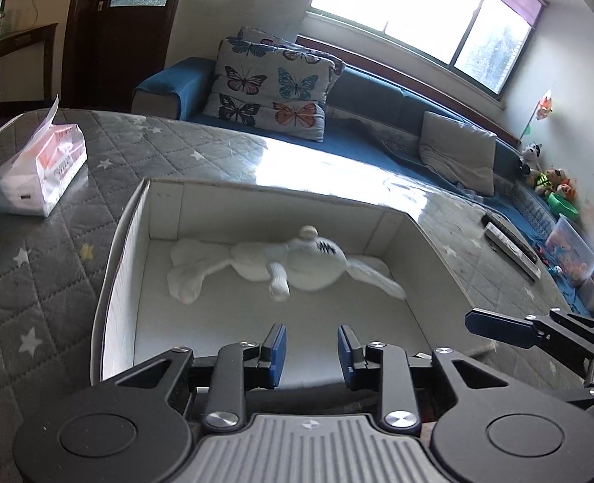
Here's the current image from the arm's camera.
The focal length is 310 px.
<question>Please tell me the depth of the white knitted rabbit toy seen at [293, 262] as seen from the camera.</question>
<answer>Approx. 25.5 cm</answer>
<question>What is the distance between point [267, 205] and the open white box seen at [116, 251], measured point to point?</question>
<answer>Approx. 14.8 cm</answer>
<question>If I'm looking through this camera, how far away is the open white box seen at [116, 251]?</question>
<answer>Approx. 17.2 cm</answer>
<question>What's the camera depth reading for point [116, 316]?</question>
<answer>Approx. 15.0 cm</answer>
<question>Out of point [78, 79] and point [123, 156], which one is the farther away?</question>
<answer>Point [78, 79]</answer>
